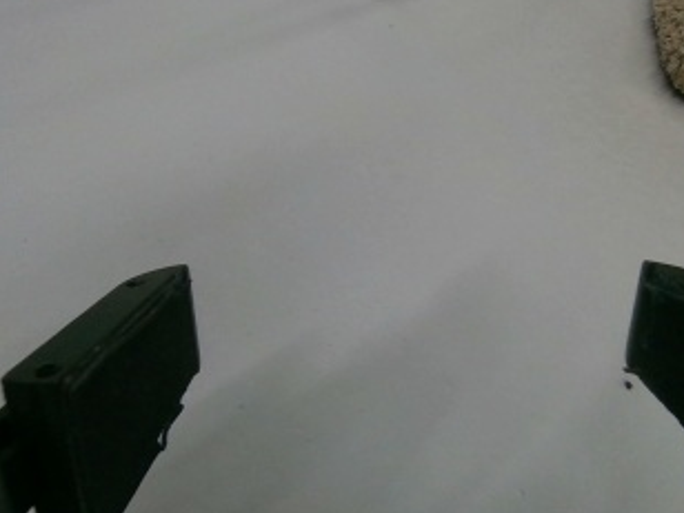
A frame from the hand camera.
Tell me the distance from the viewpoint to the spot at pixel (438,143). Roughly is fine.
181 millimeters
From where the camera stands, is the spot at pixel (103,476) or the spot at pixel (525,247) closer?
the spot at pixel (103,476)
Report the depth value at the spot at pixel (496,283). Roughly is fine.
148 millimeters
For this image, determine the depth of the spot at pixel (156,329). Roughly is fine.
79 millimeters
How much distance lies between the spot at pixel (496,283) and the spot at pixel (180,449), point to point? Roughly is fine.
100 millimeters
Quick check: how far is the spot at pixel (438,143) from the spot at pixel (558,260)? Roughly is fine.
62 millimeters
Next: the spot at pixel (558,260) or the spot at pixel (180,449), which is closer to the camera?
the spot at pixel (180,449)
